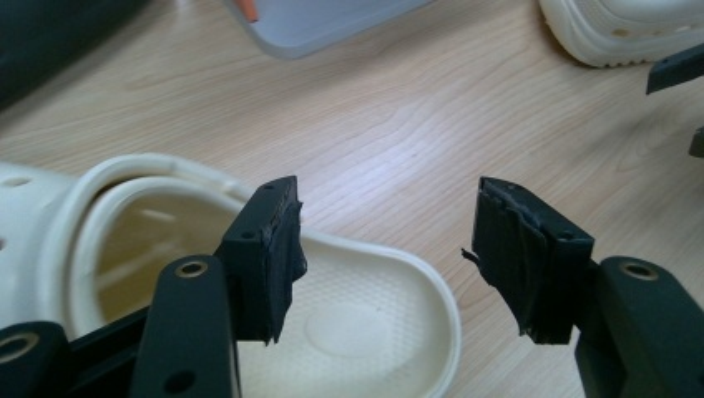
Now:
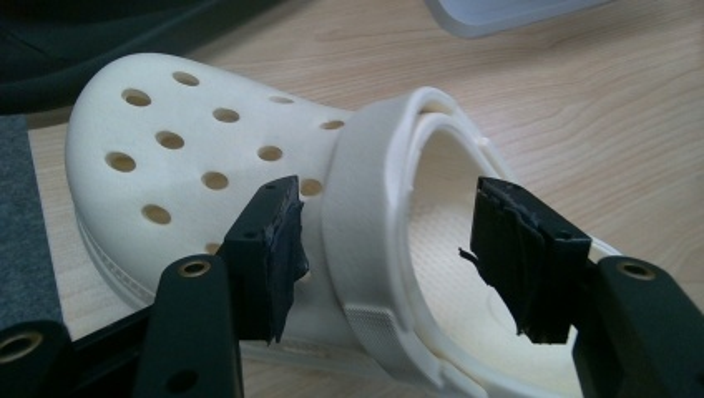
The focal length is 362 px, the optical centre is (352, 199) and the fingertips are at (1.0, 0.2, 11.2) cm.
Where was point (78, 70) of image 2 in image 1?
out of view
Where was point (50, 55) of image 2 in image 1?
out of view
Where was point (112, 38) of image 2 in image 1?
out of view
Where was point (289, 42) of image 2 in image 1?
[97, 96]
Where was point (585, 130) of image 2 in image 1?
[419, 128]
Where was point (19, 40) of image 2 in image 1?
out of view
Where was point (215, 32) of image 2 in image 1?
[1, 101]
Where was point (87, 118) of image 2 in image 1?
out of view
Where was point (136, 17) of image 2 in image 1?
out of view
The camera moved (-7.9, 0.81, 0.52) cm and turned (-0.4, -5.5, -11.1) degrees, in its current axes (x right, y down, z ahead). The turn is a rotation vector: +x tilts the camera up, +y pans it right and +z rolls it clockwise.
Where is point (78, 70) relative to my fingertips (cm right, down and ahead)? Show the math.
Match in image 1: out of view, so can't triangulate
Depth by eye: about 17.3 cm
Right of the camera = (x - centre x) * depth / focal length = (78 - 352) * 17.3 / 362 = -13.1 cm
Down from the camera = (y - centre y) * depth / focal length = (70 - 199) * 17.3 / 362 = -6.2 cm
Offset = (right, down, depth) - fingertips = (-13.1, -6.2, 17.3) - (1.0, 0.2, 11.2) = (-14.1, -6.4, 6.1) cm
Between the fingers? no
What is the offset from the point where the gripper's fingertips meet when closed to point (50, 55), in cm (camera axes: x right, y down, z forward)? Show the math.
Match in image 1: out of view, so can't triangulate
Depth by eye: about 17.4 cm
Right of the camera: about -14.7 cm
Down from the camera: about -7.0 cm
Offset = (right, down, depth) - fingertips = (-14.7, -7.0, 17.4) - (1.0, 0.2, 11.2) = (-15.7, -7.2, 6.2) cm
Between the fingers? no
